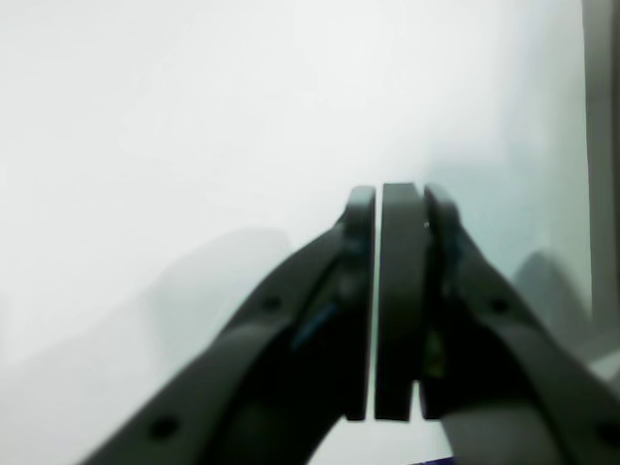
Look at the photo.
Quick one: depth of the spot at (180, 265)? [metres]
0.158 metres
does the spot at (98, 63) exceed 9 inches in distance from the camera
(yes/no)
no
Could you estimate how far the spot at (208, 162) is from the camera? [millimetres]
155 millimetres
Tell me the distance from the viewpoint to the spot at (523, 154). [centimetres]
17.4 centimetres
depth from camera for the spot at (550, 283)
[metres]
0.184 metres
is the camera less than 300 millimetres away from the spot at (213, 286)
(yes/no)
yes
